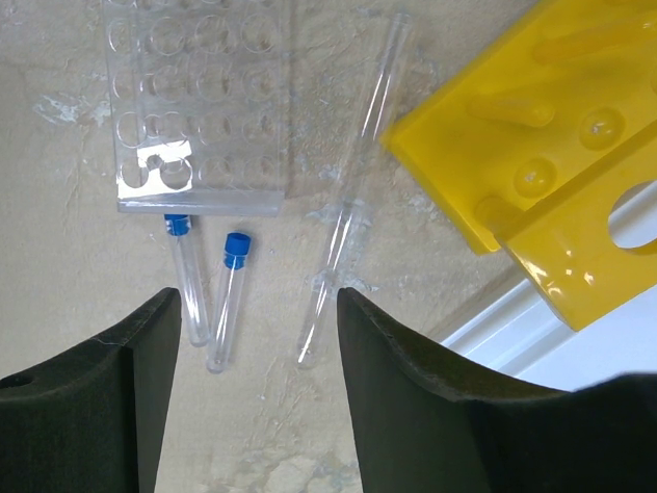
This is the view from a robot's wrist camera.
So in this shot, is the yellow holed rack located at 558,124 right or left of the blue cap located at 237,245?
right
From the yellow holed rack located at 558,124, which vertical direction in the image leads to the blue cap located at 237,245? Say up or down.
down
